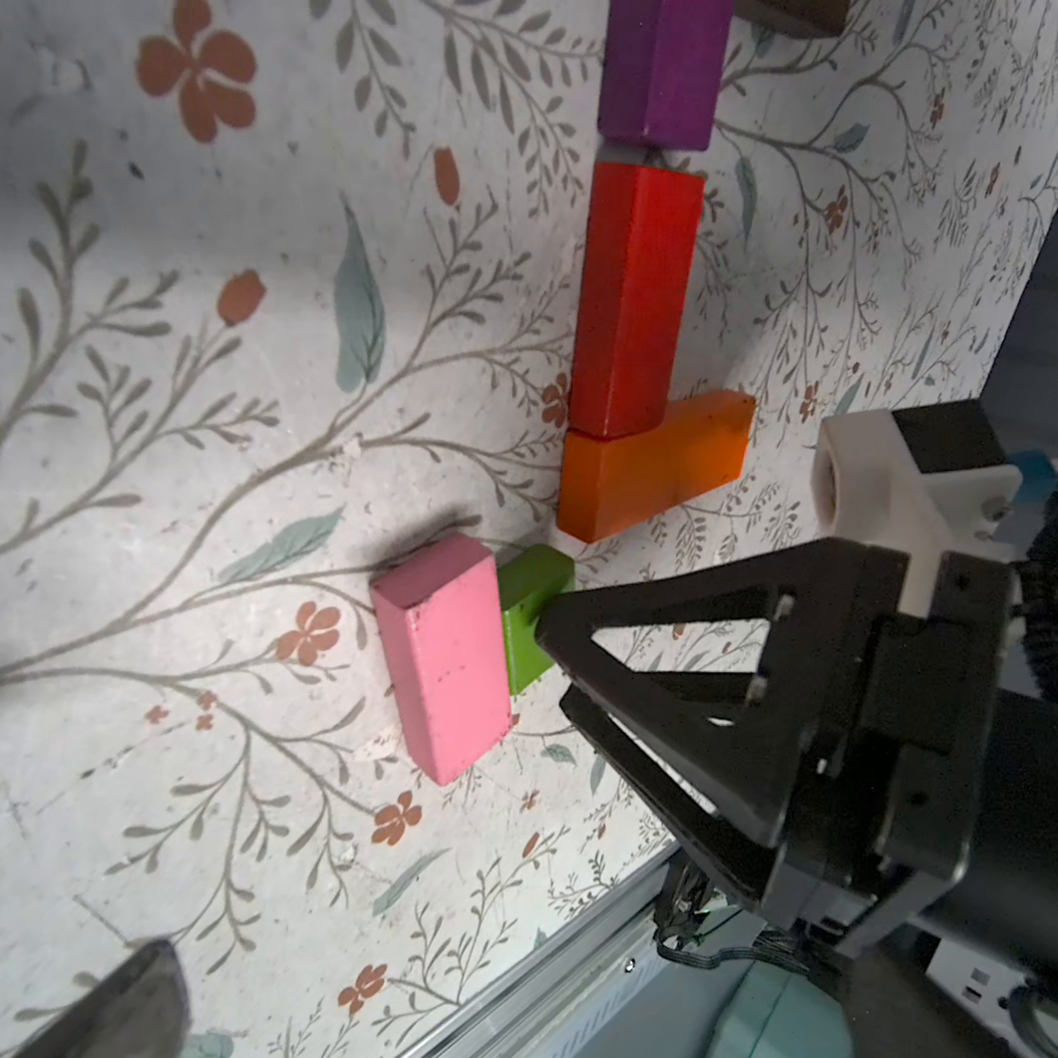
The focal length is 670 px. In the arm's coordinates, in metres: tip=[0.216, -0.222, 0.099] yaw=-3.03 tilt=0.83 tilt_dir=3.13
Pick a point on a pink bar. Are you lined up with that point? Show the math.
Pink bar: at (440, 616)
Spot straight below the gripper: (236, 704)
Error right in the picture ≈ 0.043 m
Error up in the picture ≈ 0.007 m
Picture right, in the arm's axes = (cos(yaw), sin(yaw)) = (cos(-3.03), sin(-3.03)) = (-0.994, -0.111)
Picture up, in the arm's axes = (-sin(yaw), cos(yaw)) = (0.111, -0.994)
Move = error right × picture right + error up × picture up = 0.043 × (-0.994, -0.111) + 0.007 × (0.111, -0.994) = (-0.042, -0.012) m
Target = tip + move = (0.216, -0.222) + (-0.042, -0.012) = (0.174, -0.234) m
Length of the move = √((-0.042)² + (-0.012)²) = 0.044 m
Lined up (within 0.02 m)? 0.044 ≥ 0.02, so no
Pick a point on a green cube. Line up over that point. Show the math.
Green cube: at (539, 575)
Spot straight below the gripper: (236, 704)
Error right in the picture ≈ 0.081 m
Error up in the picture ≈ 0.000 m
Picture right, in the arm's axes = (cos(yaw), sin(yaw)) = (cos(-3.03), sin(-3.03)) = (-0.994, -0.111)
Picture up, in the arm's axes = (-sin(yaw), cos(yaw)) = (0.111, -0.994)
Move = error right × picture right + error up × picture up = 0.081 × (-0.994, -0.111) + 0.000 × (0.111, -0.994) = (-0.081, -0.009) m
Target = tip + move = (0.216, -0.222) + (-0.081, -0.009) = (0.135, -0.231) m
Length of the move = √((-0.081)² + (-0.009)²) = 0.081 m
Lined up to begin with (within 0.02 m)? 0.081 ≥ 0.02, so no
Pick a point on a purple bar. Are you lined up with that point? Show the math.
Purple bar: at (666, 43)
Spot straight below the gripper: (236, 704)
Error right in the picture ≈ 0.113 m
Error up in the picture ≈ 0.111 m
Picture right, in the arm's axes = (cos(yaw), sin(yaw)) = (cos(-3.03), sin(-3.03)) = (-0.994, -0.111)
Picture up, in the arm's axes = (-sin(yaw), cos(yaw)) = (0.111, -0.994)
Move = error right × picture right + error up × picture up = 0.113 × (-0.994, -0.111) + 0.111 × (0.111, -0.994) = (-0.100, -0.123) m
Target = tip + move = (0.216, -0.222) + (-0.100, -0.123) = (0.116, -0.345) m
Length of the move = √((-0.100)² + (-0.123)²) = 0.159 m
Lined up (within 0.02 m)? 0.159 ≥ 0.02, so no
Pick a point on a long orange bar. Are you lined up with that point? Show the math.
Long orange bar: at (633, 476)
Spot straight below the gripper: (236, 704)
Error right in the picture ≈ 0.117 m
Error up in the picture ≈ 0.018 m
Picture right, in the arm's axes = (cos(yaw), sin(yaw)) = (cos(-3.03), sin(-3.03)) = (-0.994, -0.111)
Picture up, in the arm's axes = (-sin(yaw), cos(yaw)) = (0.111, -0.994)
Move = error right × picture right + error up × picture up = 0.117 × (-0.994, -0.111) + 0.018 × (0.111, -0.994) = (-0.114, -0.031) m
Target = tip + move = (0.216, -0.222) + (-0.114, -0.031) = (0.102, -0.253) m
Length of the move = √((-0.114)² + (-0.031)²) = 0.118 m
Lined up (within 0.02 m)? 0.118 ≥ 0.02, so no
